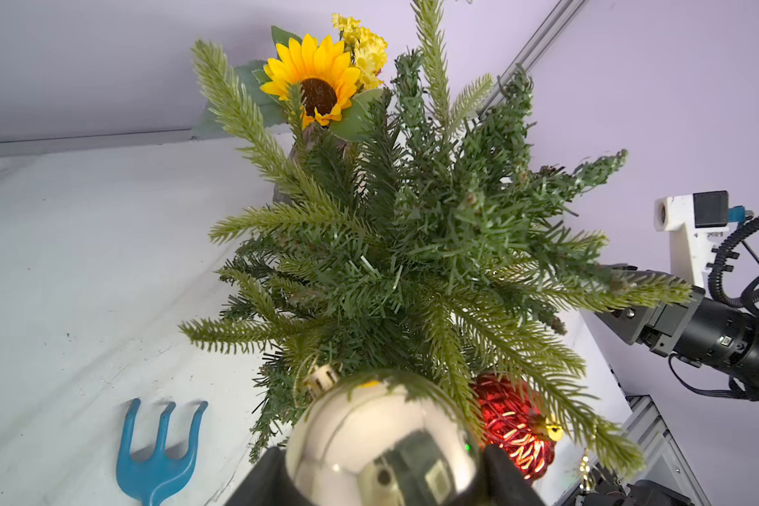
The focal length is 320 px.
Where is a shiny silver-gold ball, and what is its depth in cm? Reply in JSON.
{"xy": [383, 488], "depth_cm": 6.9}
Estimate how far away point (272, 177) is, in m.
0.188
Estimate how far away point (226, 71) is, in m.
0.156
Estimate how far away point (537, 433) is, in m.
0.157
